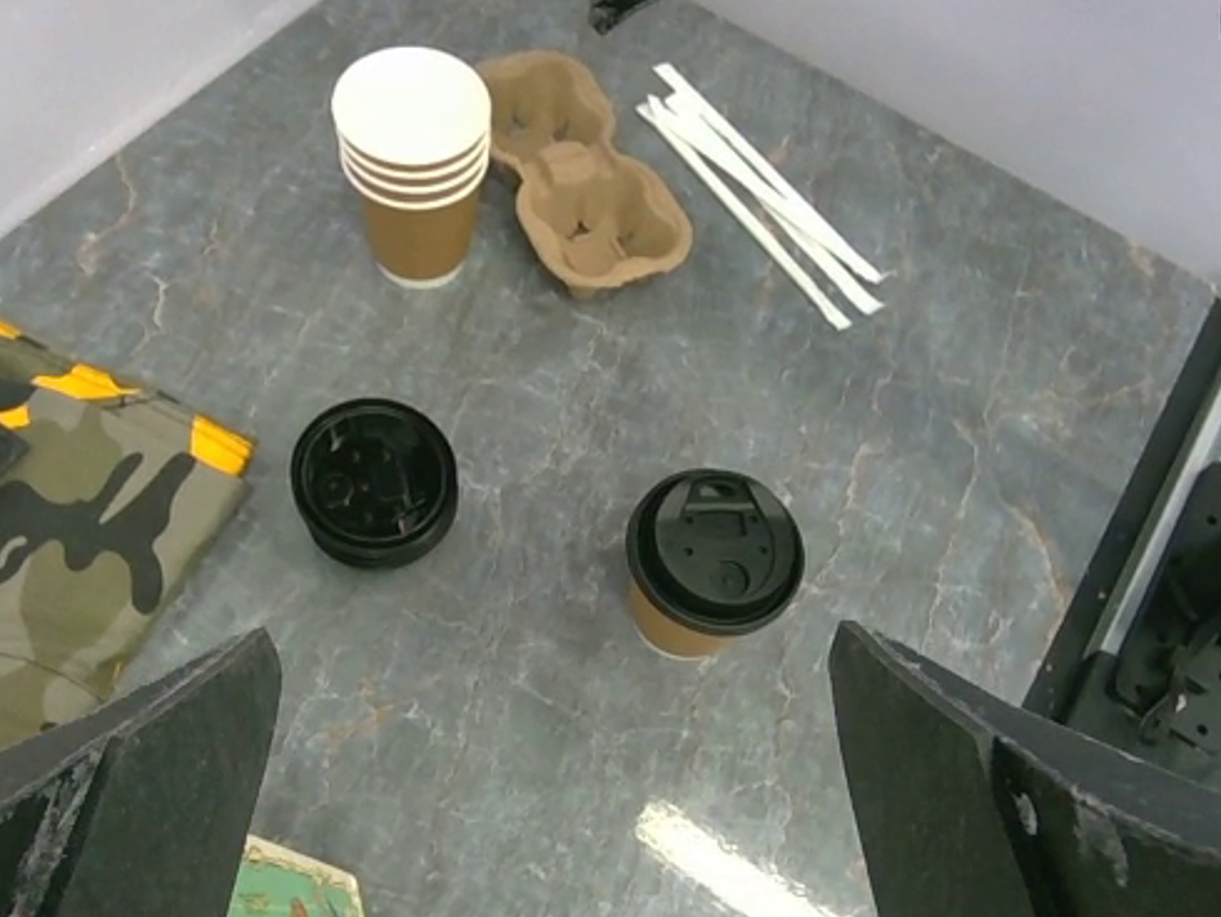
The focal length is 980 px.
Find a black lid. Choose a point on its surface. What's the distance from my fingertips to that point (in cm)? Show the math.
Where the fingertips would meet: at (551, 651), depth ≈ 14.9 cm
Black lid: at (375, 474), depth ≈ 54.9 cm
Forward = object depth - fingertip depth = 54.9 - 14.9 = 40.0 cm
Right of the fingertips ≈ -10.4 cm
Down from the fingertips ≈ -4.9 cm
Straight-line distance = √(forward² + right² + down²) = √(40.0² + (-10.4)² + (-4.9)²) = 41.6 cm
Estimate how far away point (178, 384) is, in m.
0.61
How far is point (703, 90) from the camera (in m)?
0.77
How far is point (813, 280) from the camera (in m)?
0.69
